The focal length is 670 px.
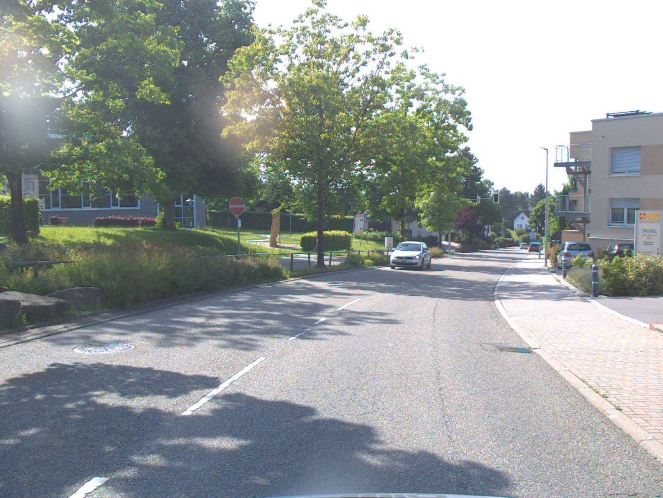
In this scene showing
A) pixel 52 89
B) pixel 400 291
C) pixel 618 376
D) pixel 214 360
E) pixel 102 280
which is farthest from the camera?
pixel 400 291

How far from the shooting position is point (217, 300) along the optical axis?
1624cm

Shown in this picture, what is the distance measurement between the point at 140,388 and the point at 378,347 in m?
3.88

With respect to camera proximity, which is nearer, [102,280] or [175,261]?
[102,280]

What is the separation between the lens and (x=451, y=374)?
311 inches

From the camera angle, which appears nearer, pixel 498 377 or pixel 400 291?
pixel 498 377

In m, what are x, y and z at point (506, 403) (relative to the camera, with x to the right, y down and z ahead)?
(1.77, 1.48, 6.70)

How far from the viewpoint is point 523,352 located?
9.69 meters

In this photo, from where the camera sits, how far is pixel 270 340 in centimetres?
1029

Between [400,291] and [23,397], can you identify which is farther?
[400,291]

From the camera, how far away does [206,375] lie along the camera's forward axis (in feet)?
25.1

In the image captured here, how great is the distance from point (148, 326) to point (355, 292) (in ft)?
28.8

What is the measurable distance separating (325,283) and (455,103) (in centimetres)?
2699

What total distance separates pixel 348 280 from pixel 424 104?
28.4 meters

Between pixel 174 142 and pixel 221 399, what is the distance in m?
35.0

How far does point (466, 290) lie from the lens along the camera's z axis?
21.7 meters

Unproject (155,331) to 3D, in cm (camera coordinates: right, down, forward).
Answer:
(-287, 128, 1107)

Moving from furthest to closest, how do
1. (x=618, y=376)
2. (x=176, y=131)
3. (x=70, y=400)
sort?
(x=176, y=131) > (x=618, y=376) > (x=70, y=400)

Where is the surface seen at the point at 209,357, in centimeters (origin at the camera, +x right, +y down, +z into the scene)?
(-160, 136, 882)

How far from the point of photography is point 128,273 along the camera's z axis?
14107mm

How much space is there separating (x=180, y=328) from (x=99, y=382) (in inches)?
162

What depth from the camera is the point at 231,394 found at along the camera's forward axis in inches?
267

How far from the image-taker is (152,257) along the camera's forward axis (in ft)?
52.9
